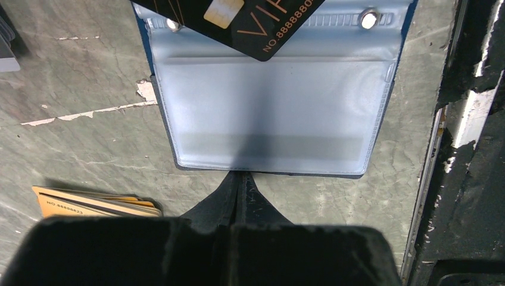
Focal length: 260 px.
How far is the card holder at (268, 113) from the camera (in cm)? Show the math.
True size ≈ 9.7 cm
Edges: (158, 88), (390, 88)
Size in the image = 390 - 158 = 232 px
Depth = focal length * true size / size in the image = 260 * 9.7 / 232 = 10.9 cm
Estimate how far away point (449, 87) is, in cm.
10.7
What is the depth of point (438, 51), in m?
0.099
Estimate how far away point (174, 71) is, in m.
0.107
